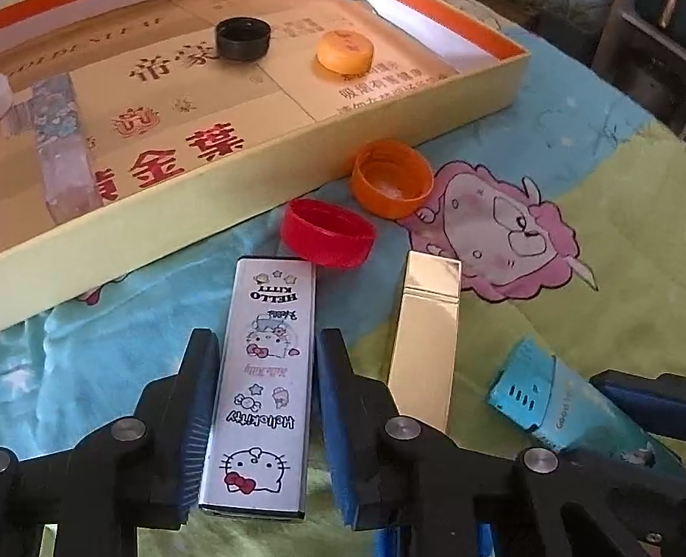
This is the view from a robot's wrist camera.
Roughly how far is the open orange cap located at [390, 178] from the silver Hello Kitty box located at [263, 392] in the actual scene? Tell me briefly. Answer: The distance is about 99 millimeters.
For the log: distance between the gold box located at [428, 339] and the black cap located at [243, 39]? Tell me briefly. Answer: I get 185 millimeters.
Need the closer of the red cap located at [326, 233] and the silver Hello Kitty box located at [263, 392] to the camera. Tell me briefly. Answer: The silver Hello Kitty box is closer to the camera.
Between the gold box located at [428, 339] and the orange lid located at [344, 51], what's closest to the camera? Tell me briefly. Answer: Going with the gold box.
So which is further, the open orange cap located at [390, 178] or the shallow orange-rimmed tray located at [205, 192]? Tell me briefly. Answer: It would be the open orange cap.
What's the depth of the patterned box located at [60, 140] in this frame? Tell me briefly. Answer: Somewhere near 142 millimeters.
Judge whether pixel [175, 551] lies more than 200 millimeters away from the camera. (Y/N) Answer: N
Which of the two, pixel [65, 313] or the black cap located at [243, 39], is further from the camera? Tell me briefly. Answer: The black cap located at [243, 39] lies farther out.
